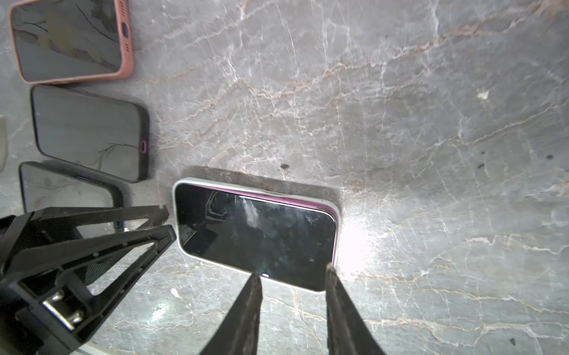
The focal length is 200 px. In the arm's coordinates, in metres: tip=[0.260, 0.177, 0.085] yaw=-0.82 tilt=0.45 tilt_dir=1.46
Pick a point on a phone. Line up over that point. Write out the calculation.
Phone: at (255, 236)
Where the gripper would land: (313, 230)
Gap right in the image ≈ -0.049 m
Gap up in the image ≈ -0.012 m
Image right, in the arm's axes = (cos(yaw), sin(yaw)) = (cos(-0.82), sin(-0.82)) = (0.682, -0.731)
Image up, in the arm's axes = (-sin(yaw), cos(yaw)) = (0.731, 0.682)
Move = gap right * image right + gap up * image up = -0.049 * (0.682, -0.731) + (-0.012) * (0.731, 0.682) = (-0.042, 0.028) m
Target = tip + move = (0.260, 0.177) + (-0.042, 0.028) = (0.218, 0.205) m
Length of the move = sqrt((-0.042)^2 + 0.028^2) = 0.050 m
Lined up before the move (within 0.02 m)? 0.050 >= 0.02, so no
